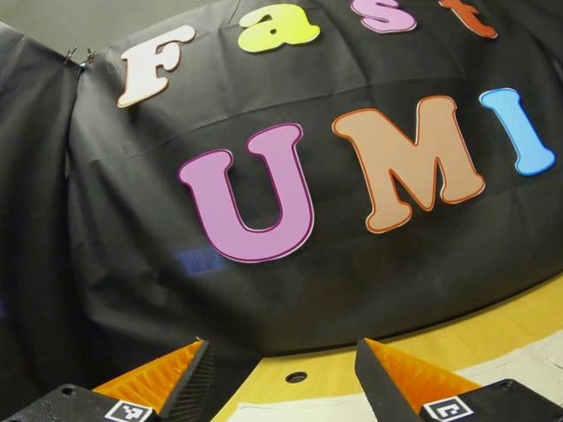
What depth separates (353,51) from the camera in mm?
598

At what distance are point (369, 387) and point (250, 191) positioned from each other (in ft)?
1.772

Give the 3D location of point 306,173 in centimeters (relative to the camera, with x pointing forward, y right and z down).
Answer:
(59.7, 5.4, -9.1)

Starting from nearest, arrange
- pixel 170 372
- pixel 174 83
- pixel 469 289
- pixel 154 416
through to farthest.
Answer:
1. pixel 154 416
2. pixel 170 372
3. pixel 469 289
4. pixel 174 83

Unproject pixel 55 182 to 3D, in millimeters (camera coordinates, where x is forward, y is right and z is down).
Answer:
(610, -653, -103)

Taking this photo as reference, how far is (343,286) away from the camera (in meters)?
0.602

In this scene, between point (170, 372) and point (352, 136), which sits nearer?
point (170, 372)

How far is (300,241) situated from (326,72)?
46.8 centimetres

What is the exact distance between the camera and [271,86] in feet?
2.023

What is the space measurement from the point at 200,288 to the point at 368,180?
48.3 cm

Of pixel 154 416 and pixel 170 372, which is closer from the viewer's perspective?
pixel 154 416

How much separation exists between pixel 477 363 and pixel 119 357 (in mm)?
893

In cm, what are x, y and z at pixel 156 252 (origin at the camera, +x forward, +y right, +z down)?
(63.5, -30.9, 11.3)

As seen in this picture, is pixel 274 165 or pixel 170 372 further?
pixel 274 165

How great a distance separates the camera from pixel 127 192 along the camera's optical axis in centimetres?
63.9

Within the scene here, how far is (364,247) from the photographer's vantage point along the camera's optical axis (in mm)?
592

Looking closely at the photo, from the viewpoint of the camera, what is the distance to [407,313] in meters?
0.592

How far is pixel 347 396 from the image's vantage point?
0.406 m

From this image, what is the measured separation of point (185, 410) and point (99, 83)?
1.012 meters

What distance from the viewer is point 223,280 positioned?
0.623 metres

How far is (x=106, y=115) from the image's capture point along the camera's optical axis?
2.172 feet

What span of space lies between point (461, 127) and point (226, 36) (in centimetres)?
69.7

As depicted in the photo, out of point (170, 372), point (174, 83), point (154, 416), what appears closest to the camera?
point (154, 416)
